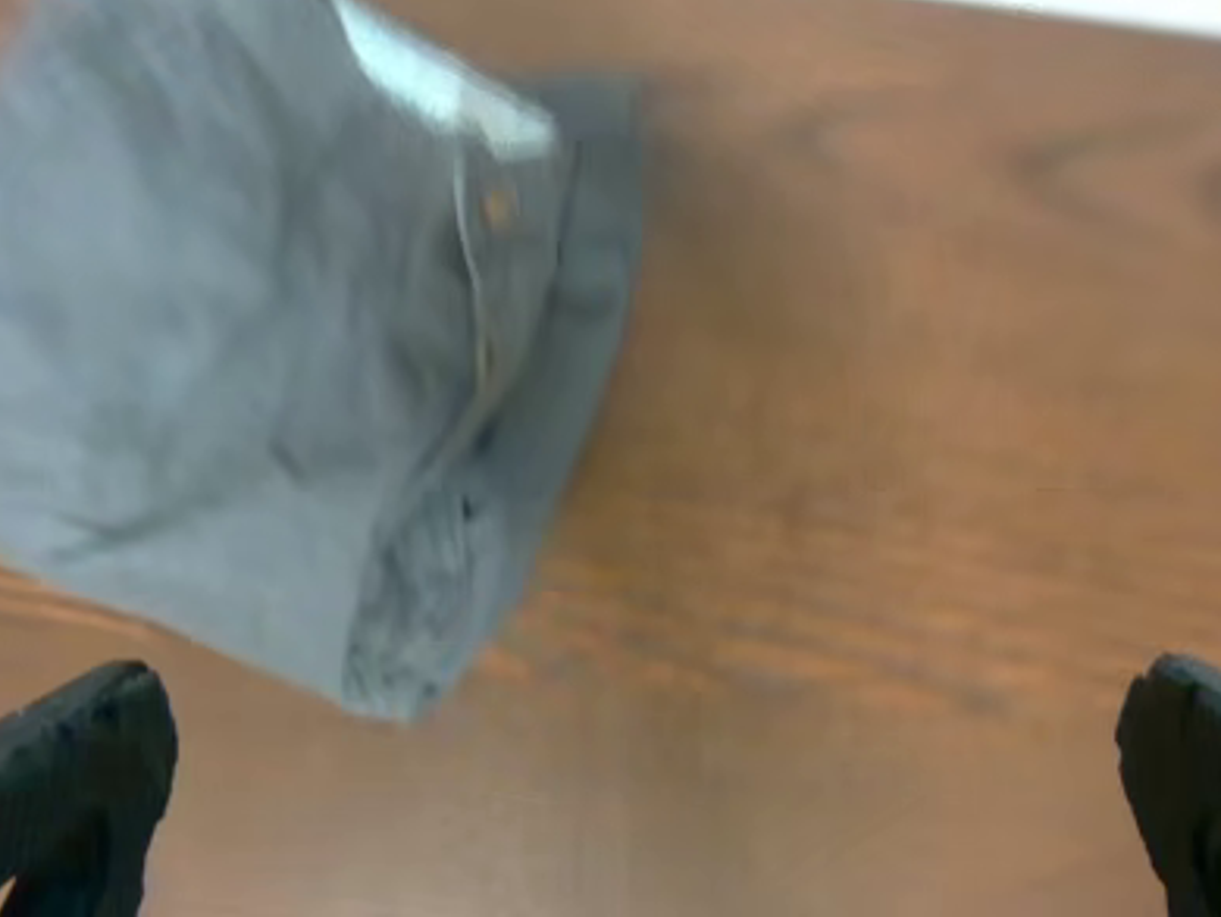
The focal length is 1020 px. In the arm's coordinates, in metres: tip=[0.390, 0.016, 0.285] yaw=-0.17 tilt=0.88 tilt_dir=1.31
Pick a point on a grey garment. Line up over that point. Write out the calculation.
Grey garment: pixel (208, 336)
Spot straight below the gripper: (554, 784)
Offset right in the picture ≈ -0.134 m
Offset up in the picture ≈ 0.149 m
Picture right, in the arm's axes = (cos(yaw), sin(yaw)) = (cos(-0.17), sin(-0.17)) = (0.986, -0.169)
Picture up, in the arm's axes = (-sin(yaw), cos(yaw)) = (0.169, 0.986)
Move = offset right × picture right + offset up × picture up = -0.134 × (0.986, -0.169) + 0.149 × (0.169, 0.986) = (-0.107, 0.170) m
Goal = tip + move = (0.390, 0.016) + (-0.107, 0.170) = (0.283, 0.186) m
Distance to move = √((-0.107)² + 0.170²) = 0.201 m
Lined up before the move (within 0.02 m)? 0.201 ≥ 0.02, so no
